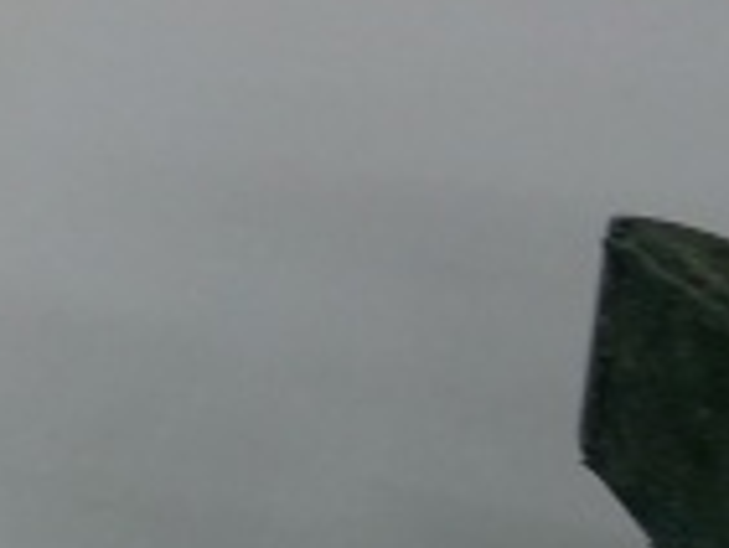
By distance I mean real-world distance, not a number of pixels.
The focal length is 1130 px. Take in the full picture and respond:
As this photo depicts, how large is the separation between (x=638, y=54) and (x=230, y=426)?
0.266 ft

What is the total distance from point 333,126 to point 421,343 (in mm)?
38

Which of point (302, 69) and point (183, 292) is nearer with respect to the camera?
point (183, 292)

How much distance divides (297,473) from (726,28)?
92mm

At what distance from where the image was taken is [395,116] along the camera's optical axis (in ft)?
0.533

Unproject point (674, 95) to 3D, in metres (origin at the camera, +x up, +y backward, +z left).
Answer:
(0.024, -0.163, -0.041)

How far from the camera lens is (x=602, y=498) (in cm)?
12.8

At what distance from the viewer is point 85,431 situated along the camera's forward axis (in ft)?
0.434

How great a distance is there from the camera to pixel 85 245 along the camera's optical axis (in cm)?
14.9

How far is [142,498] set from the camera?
0.127 m

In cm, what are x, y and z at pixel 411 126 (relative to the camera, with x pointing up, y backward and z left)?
(2.1, -16.1, -0.6)

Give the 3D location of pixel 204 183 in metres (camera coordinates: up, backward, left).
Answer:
(0.013, -0.156, 0.023)

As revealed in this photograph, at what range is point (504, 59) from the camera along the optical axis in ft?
0.553

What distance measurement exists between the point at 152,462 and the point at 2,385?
2.3 cm

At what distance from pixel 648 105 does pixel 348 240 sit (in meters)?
0.046

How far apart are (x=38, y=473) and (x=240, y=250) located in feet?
0.130

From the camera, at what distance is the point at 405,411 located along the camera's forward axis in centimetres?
13.4

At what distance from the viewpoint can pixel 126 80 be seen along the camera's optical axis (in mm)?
169

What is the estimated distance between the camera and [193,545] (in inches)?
4.88
